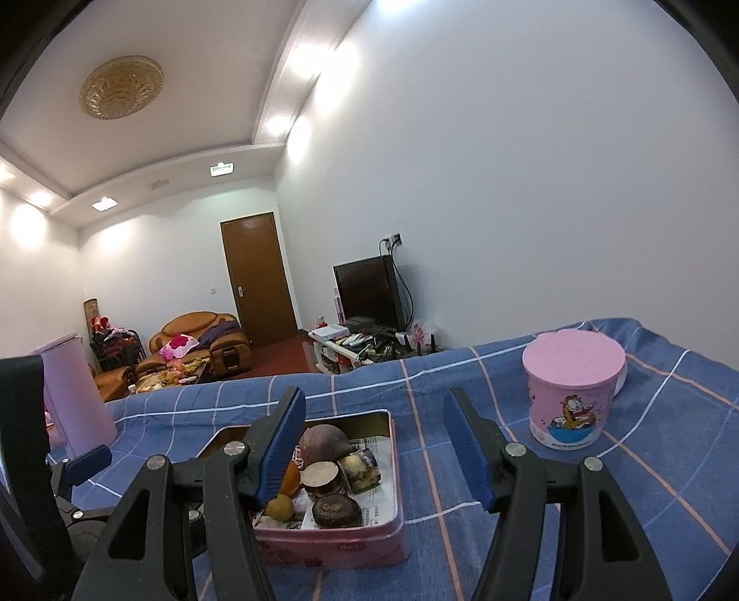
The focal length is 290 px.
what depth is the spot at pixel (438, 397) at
0.30 m
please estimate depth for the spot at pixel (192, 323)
3.38 m
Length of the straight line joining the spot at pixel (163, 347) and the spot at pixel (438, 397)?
3.73 m
